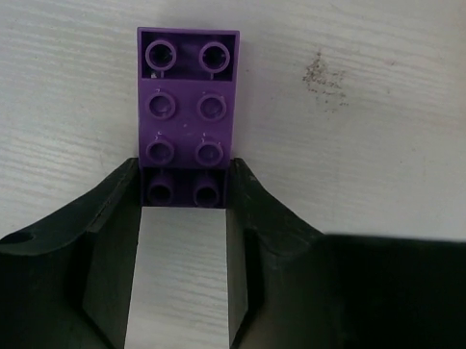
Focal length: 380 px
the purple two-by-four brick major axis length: 0.063 meters
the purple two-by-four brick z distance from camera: 0.124 meters
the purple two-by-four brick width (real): 0.032 meters
